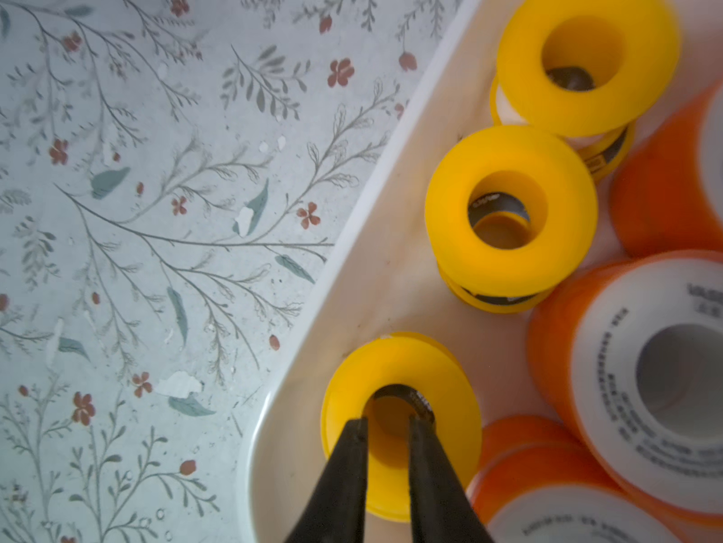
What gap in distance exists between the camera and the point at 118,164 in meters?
0.216

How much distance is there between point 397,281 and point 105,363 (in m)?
0.194

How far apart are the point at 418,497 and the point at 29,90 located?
355mm

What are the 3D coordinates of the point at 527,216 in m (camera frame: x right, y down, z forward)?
(0.070, -0.022, 0.123)

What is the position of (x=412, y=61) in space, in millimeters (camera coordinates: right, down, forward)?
(29, -110, 166)

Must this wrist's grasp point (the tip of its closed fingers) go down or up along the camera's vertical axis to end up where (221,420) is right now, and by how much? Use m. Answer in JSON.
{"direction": "down", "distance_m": 0.030}

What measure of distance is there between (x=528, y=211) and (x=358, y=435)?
0.336 ft

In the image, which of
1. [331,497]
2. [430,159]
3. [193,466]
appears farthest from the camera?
[193,466]

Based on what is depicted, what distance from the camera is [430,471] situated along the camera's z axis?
0.235 feet

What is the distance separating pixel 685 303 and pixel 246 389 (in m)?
0.195

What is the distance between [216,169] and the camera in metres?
0.195

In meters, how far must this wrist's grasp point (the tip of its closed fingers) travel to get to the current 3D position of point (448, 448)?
0.022

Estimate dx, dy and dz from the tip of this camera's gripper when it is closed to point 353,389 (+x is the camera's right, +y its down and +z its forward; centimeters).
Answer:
(-1.1, -1.0, 1.2)

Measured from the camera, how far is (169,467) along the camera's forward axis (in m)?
0.189

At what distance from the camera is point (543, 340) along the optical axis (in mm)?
114

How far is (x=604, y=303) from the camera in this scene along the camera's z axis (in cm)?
8.9

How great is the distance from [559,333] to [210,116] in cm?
22.2

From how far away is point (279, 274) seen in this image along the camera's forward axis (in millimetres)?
179

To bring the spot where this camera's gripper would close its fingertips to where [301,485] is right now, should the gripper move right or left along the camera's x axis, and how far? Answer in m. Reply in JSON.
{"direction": "left", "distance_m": 0.031}

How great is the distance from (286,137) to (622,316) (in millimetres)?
180

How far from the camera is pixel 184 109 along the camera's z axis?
0.673ft

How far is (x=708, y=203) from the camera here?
83 millimetres

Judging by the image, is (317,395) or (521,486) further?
(317,395)

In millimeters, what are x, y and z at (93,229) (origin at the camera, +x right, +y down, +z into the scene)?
(-177, -26, 217)

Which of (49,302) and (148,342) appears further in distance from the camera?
(49,302)

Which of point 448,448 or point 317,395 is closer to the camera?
point 448,448

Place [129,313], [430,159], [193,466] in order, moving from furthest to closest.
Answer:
[129,313] > [193,466] > [430,159]
